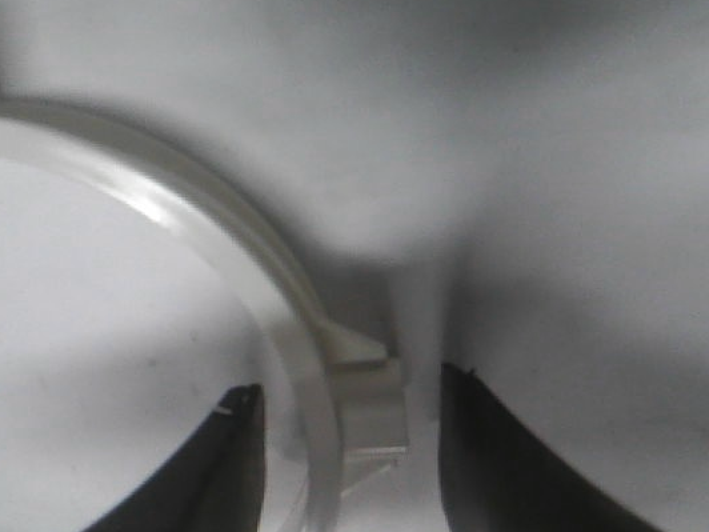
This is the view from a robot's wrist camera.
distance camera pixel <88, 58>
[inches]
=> about 4.7in
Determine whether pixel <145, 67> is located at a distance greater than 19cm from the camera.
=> nope
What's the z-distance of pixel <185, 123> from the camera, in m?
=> about 0.122m
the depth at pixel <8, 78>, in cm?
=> about 12.0cm
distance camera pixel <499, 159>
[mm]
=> about 124mm
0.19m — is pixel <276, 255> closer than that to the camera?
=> yep
